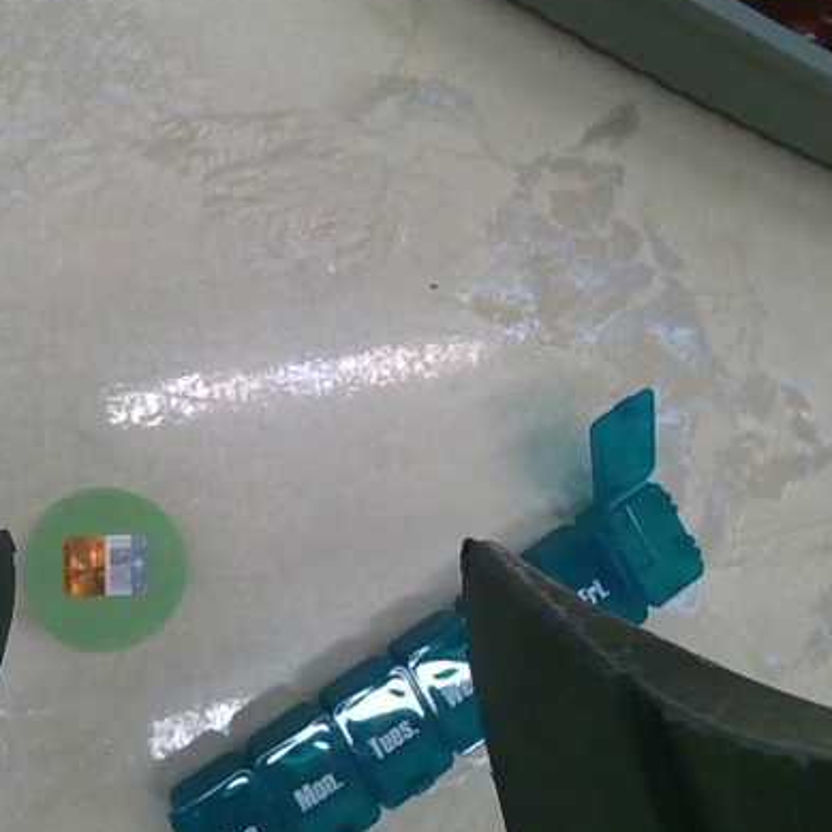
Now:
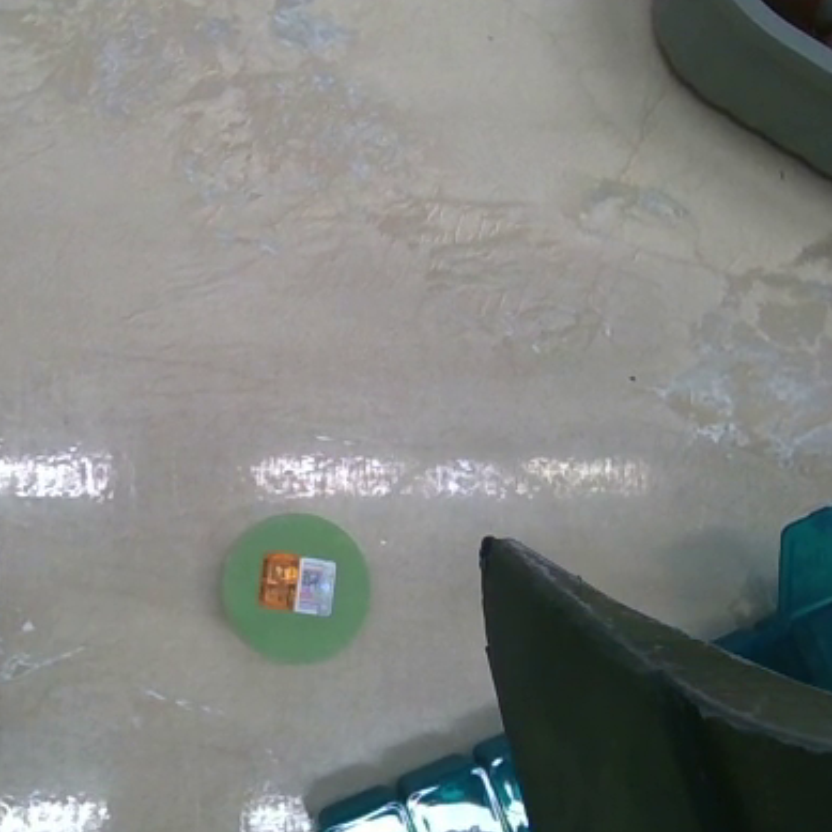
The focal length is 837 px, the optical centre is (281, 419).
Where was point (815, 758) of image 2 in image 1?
on the gripper
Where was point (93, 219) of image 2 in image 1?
out of view
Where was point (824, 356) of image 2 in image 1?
[616, 238]
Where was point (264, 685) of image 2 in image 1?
[90, 675]
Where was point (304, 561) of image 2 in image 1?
[110, 540]
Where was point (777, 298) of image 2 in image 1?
[566, 184]
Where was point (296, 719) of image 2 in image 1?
[130, 703]
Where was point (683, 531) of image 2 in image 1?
[500, 436]
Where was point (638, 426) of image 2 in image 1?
[445, 336]
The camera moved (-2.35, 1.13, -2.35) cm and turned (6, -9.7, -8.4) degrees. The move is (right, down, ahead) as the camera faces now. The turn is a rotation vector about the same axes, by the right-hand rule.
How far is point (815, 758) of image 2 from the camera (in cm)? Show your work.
In image 1: it moves with the camera, so can't triangulate
Depth ~ 5.9 cm
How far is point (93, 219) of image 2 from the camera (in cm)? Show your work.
In image 1: out of view, so can't triangulate
Depth ~ 30.9 cm
